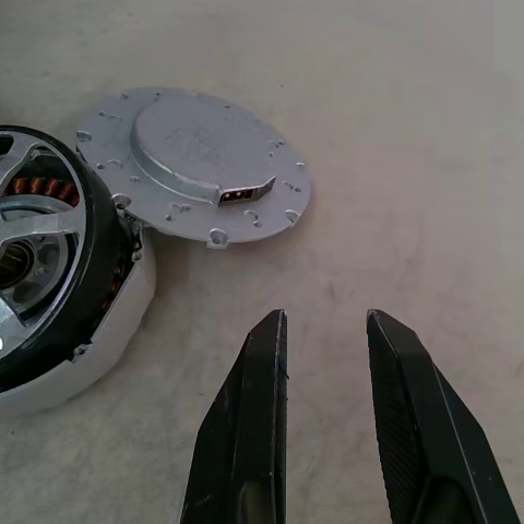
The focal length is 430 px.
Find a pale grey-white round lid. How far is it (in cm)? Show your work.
Location: (193, 166)
Edges: (78, 131), (308, 200)
Span in pixels = √((308 - 78)² + (200 - 131)²) = 240 px
True span ≈ 9.0 cm
Depth = focal length · true span / span in pixels = 430 · 9.0 / 240 = 16.1 cm
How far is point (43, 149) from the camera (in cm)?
13.5
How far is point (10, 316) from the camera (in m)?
0.113
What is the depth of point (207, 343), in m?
0.156
